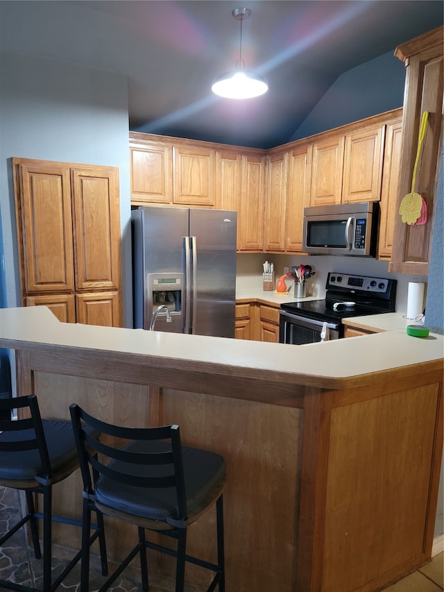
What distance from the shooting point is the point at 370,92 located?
3.34m

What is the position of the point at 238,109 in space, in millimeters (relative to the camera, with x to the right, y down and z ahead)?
(167, -1830, 3811)

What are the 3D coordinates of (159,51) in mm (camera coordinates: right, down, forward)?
(-488, -1905, 3023)

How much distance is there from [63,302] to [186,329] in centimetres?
102

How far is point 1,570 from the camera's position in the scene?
1.71m

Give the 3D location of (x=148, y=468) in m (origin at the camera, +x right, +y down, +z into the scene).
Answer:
(-0.25, 0.58, 1.31)

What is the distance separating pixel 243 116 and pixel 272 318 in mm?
2057

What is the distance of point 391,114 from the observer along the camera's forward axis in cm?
284

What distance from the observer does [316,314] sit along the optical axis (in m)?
3.14

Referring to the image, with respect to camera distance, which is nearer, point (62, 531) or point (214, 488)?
point (214, 488)

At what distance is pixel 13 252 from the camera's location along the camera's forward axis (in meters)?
2.91

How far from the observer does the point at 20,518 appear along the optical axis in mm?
2020

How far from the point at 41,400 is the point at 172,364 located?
777 millimetres

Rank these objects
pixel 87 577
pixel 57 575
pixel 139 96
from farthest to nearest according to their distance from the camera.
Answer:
1. pixel 139 96
2. pixel 57 575
3. pixel 87 577

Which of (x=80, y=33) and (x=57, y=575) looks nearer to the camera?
(x=57, y=575)

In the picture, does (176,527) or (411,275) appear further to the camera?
(411,275)

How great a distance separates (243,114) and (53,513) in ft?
12.0

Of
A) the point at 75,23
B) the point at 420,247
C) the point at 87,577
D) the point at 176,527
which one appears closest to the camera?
the point at 176,527

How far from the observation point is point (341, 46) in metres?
3.03

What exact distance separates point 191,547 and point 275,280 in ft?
11.1

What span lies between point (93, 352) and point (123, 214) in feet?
6.74

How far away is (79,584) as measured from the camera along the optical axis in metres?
1.65

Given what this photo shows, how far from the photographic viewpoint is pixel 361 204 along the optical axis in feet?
9.94
